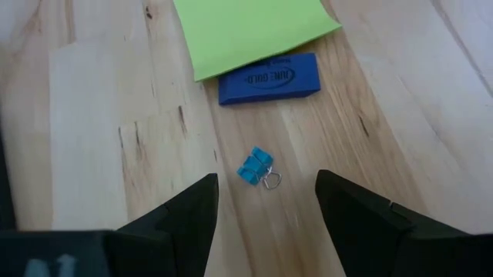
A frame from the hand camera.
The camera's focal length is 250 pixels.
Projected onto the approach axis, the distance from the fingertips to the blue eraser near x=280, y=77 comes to 1.5 cm.
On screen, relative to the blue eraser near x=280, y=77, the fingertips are lower.
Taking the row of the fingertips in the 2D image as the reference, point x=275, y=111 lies above it.
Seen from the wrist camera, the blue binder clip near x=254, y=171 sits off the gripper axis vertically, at 0.8 cm up.
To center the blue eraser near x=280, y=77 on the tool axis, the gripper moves 0.4 cm right and 4.4 cm up.
